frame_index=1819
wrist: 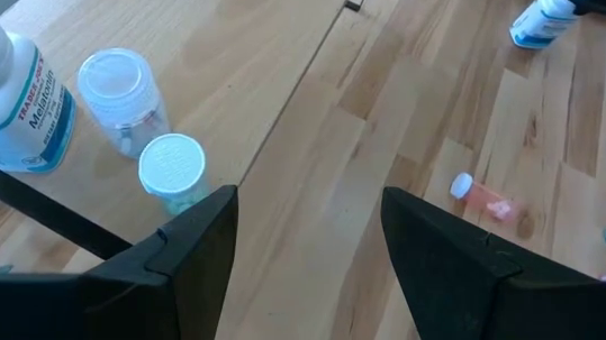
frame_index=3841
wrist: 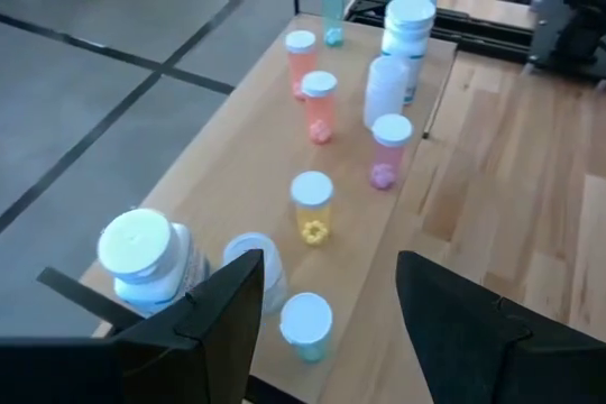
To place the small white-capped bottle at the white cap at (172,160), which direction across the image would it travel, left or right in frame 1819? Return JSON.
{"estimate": "left"}
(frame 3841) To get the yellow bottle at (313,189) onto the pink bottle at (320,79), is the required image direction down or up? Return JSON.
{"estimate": "up"}
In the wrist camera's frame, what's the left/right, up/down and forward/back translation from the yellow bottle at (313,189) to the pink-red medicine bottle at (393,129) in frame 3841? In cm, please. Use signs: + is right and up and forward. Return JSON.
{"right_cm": 5.6, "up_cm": 4.3, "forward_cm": 2.4}
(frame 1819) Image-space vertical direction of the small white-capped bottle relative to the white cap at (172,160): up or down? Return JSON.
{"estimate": "up"}
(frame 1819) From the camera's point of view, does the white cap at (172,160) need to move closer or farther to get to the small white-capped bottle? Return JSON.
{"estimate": "farther"}
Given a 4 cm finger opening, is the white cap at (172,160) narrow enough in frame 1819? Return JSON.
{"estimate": true}
